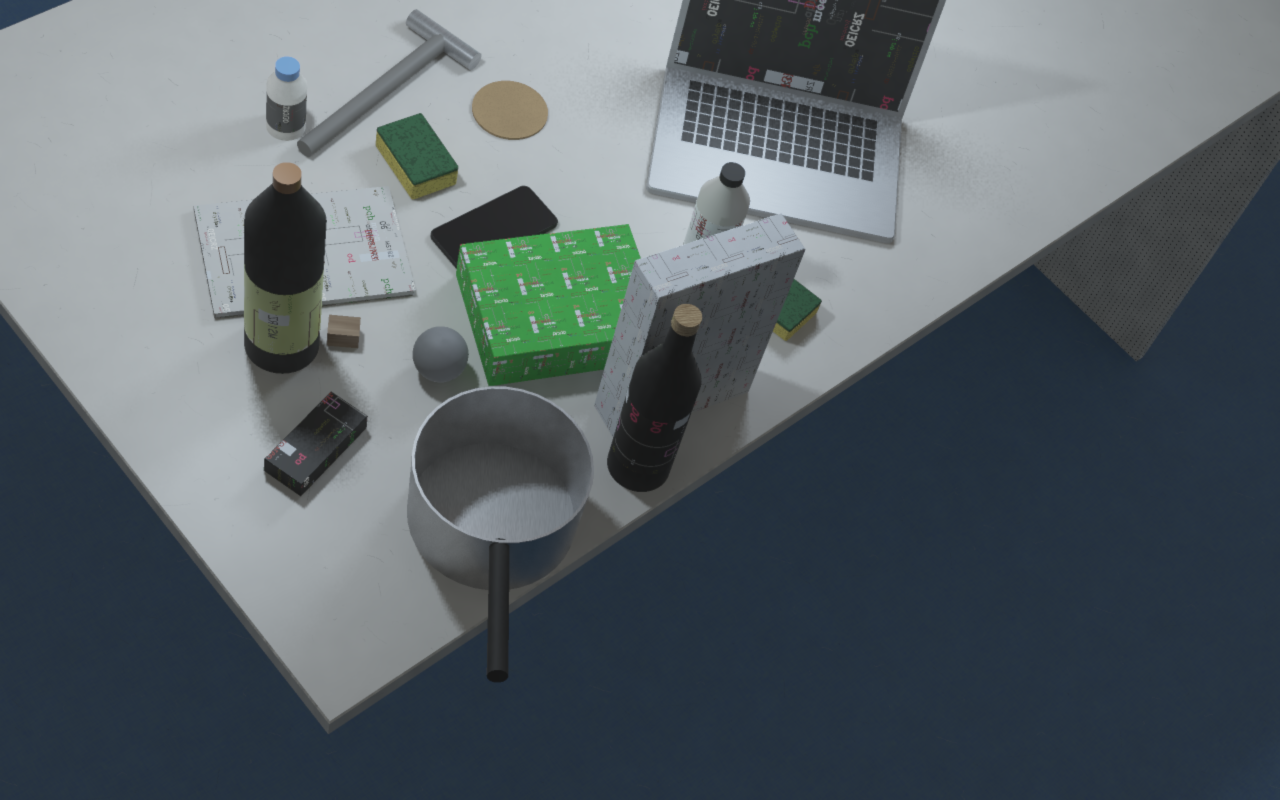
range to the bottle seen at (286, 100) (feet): 7.7
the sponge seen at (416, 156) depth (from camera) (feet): 7.8
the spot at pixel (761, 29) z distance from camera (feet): 8.3
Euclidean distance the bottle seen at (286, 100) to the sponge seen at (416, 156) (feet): 0.6
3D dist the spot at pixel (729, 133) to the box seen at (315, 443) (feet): 2.4
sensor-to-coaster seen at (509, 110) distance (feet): 8.2
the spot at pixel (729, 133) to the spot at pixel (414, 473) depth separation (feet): 1.6
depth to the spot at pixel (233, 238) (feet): 7.5
